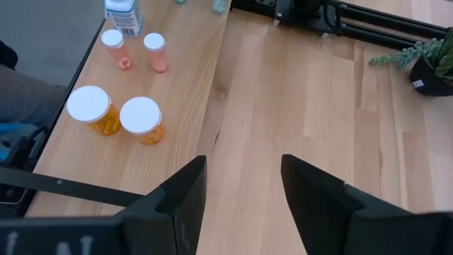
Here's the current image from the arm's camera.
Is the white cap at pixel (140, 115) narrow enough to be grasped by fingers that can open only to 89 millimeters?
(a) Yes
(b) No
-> (a)
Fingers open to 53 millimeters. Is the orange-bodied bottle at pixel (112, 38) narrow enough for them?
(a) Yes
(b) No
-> (a)
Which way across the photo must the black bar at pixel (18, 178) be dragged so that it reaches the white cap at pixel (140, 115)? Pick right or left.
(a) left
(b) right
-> (b)
